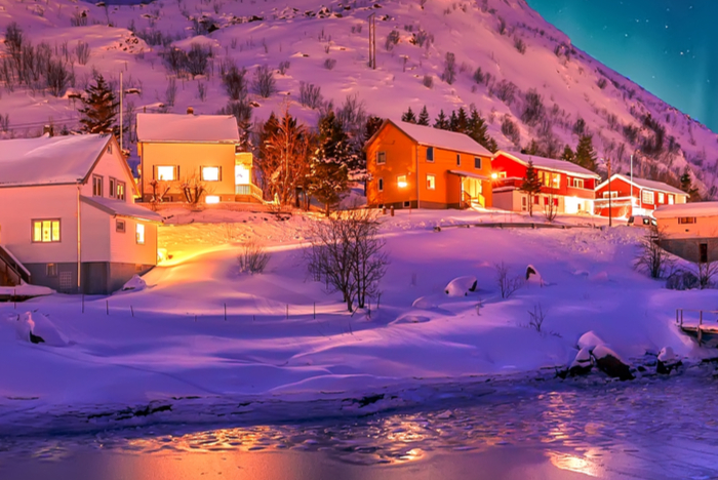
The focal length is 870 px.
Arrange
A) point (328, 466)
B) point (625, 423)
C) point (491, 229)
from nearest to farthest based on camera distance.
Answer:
point (328, 466)
point (625, 423)
point (491, 229)

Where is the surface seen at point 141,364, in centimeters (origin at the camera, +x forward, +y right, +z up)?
(3085, -771, -440)

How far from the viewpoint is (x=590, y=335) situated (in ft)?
126

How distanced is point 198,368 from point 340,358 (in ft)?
18.2

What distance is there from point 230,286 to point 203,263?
538 cm

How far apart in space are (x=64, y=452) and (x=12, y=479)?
2922 mm

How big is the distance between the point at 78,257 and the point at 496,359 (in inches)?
929

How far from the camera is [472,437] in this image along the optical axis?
80.0 feet

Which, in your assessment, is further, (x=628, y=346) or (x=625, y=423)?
(x=628, y=346)

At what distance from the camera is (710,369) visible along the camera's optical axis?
40240mm

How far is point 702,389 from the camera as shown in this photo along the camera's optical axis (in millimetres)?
34771

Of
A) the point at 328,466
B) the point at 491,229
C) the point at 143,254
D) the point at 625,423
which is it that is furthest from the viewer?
the point at 491,229

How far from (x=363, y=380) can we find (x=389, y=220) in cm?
3705

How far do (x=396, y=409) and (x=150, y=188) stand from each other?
49.5 meters

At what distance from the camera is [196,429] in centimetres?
2501

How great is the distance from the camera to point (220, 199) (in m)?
74.0

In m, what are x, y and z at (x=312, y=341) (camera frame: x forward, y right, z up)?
(36.40, -1.96, -4.19)

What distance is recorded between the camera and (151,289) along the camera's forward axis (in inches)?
1822

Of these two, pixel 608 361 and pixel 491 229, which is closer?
pixel 608 361

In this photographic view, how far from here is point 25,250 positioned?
47700 mm

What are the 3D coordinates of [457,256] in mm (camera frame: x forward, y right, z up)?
(56881, 6381, -1090)

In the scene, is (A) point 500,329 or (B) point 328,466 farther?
(A) point 500,329

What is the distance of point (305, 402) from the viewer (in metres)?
28.5
